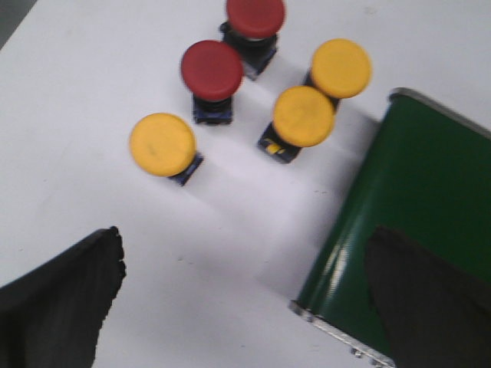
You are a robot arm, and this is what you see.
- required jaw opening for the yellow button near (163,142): 38 mm
